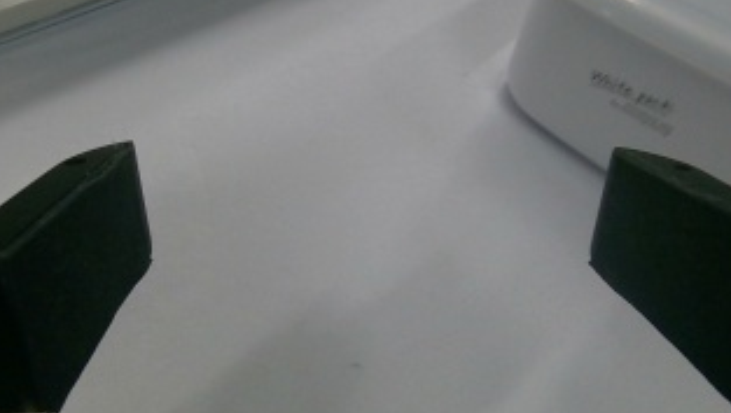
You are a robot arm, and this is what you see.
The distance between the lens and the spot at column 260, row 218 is 6 in.
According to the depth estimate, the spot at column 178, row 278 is 6 in from the camera.
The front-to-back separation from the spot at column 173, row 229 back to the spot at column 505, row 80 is 2 in.
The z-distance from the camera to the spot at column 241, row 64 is 8 in.
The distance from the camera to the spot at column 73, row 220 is 3 in.
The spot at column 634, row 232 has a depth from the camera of 3 in.
